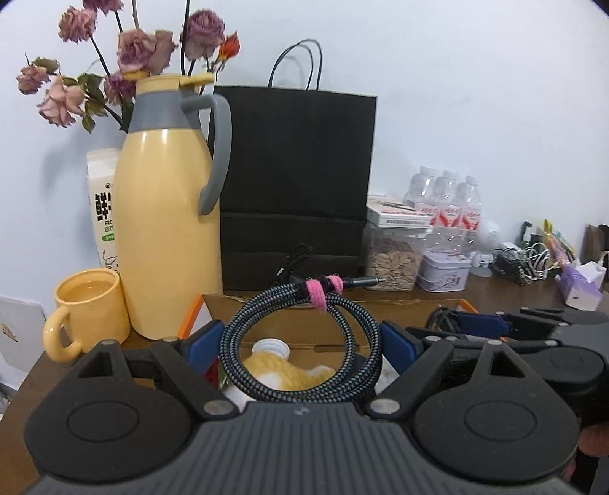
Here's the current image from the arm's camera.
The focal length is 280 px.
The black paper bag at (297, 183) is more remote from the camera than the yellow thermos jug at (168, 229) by 15.3 cm.
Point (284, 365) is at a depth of 23.3 cm.
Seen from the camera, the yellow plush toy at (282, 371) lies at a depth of 22.5 cm.
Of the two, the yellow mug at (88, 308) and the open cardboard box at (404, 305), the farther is the open cardboard box.
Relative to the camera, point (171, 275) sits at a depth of 29.3 cm.
